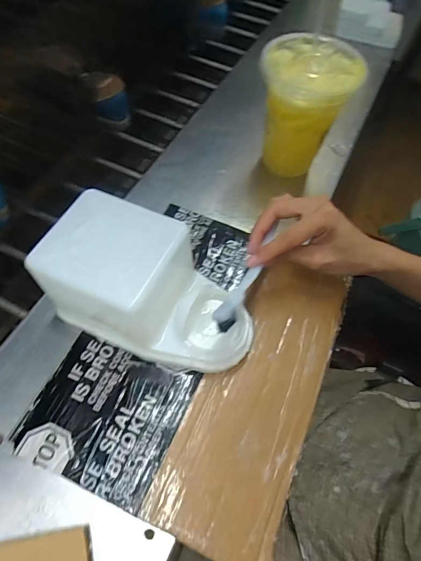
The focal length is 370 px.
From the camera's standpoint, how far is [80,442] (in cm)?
32.5

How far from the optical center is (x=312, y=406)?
35.5cm

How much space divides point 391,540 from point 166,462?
232mm

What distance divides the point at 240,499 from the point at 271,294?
7.97 inches

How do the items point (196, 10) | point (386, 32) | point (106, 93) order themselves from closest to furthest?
point (106, 93)
point (386, 32)
point (196, 10)

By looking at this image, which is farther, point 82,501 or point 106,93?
point 106,93

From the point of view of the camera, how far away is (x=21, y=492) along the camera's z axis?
1.019 ft

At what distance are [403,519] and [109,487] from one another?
27.5 centimetres

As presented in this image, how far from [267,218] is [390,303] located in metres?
0.319

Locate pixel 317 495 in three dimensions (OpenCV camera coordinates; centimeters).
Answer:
(11.7, 23.5, 40.4)

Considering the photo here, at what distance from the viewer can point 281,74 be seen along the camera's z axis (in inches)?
15.85

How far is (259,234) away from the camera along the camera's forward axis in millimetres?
366

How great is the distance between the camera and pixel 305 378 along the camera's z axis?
0.366 metres

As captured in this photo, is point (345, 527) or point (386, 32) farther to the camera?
point (386, 32)

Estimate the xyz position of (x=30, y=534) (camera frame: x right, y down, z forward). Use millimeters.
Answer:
(-146, 206, 298)

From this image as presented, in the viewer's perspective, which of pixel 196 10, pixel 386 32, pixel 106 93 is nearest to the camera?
pixel 106 93

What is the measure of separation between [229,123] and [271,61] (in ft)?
0.543

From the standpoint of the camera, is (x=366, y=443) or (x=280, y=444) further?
(x=366, y=443)

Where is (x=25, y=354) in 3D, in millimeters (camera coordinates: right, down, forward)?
(-188, 75, 374)

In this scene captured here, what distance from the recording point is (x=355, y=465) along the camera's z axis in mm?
411

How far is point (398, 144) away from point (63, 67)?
1383 millimetres

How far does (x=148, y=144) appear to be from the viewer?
0.589 m

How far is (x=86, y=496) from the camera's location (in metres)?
0.313
